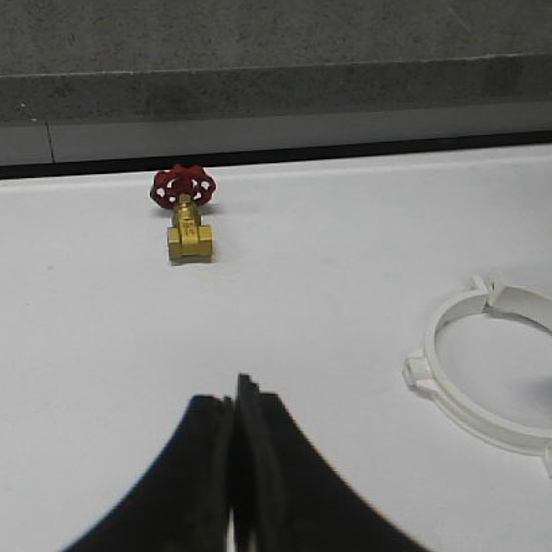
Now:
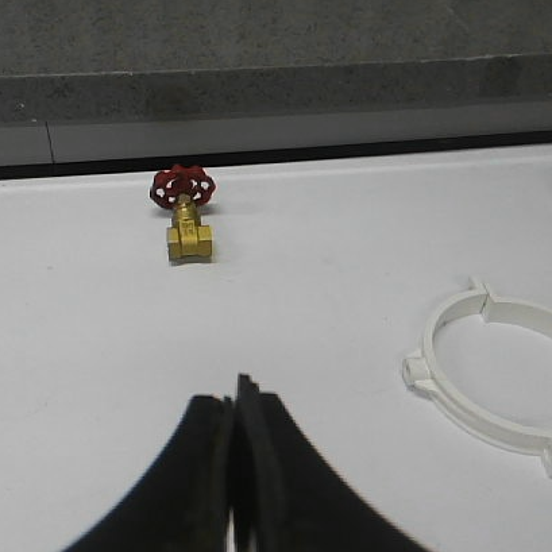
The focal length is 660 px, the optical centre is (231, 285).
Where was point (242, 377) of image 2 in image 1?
[242, 377]
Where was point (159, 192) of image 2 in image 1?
[160, 192]
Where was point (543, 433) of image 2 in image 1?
[544, 433]
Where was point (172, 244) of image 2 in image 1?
[172, 244]
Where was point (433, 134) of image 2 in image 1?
[434, 134]
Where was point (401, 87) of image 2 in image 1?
[402, 86]
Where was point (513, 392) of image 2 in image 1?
[514, 391]
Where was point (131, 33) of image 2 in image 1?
[131, 32]
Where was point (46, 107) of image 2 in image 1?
[46, 106]
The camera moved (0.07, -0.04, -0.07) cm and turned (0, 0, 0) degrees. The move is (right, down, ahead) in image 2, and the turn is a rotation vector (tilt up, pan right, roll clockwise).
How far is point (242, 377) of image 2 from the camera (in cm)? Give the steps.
In image 1: (242, 377)
Lens distortion: small
Without the rotation = (242, 377) rotated by (0, 0, 0) degrees = (242, 377)
Disparity in x = 242 - 242 = 0 px, too small to triangulate
Depth ≈ 42.0 cm
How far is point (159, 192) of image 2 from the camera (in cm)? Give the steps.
In image 1: (160, 192)
Lens distortion: small
Without the rotation = (160, 192) rotated by (0, 0, 0) degrees = (160, 192)
Disparity in x = 160 - 159 = 1 px, too small to triangulate
Depth ≈ 53.5 cm
